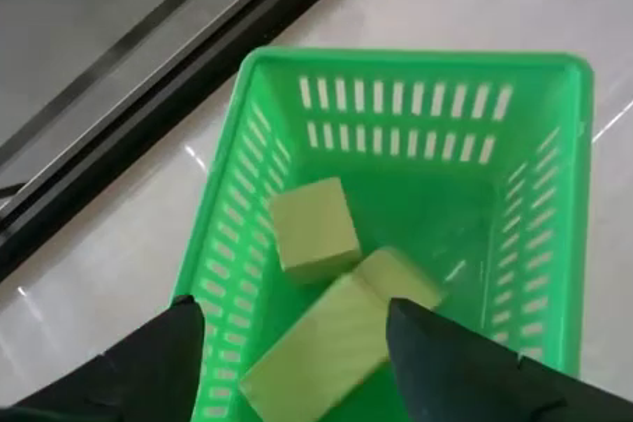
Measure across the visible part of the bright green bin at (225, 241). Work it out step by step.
Physical span: about 12.1 cm
Edge pixels: (183, 264), (584, 274)
Apparent span = sqrt((584 - 183)^2 + (274 - 264)^2) = 401 px
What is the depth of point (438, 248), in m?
0.190
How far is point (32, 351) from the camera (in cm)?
22.7
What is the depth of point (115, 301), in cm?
22.6
